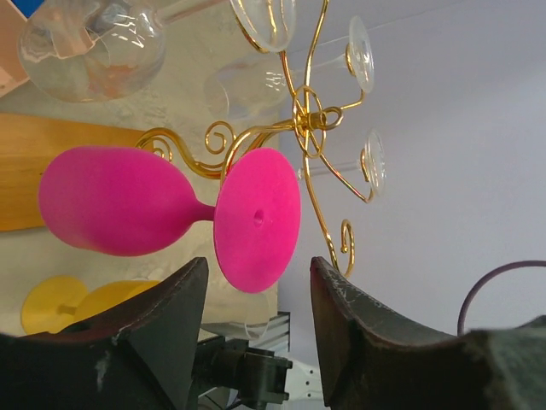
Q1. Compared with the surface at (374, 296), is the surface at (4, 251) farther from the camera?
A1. No

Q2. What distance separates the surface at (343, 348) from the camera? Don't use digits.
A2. Eight centimetres

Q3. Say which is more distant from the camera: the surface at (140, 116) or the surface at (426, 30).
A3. The surface at (426, 30)

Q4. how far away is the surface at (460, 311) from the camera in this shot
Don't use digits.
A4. Seventy centimetres

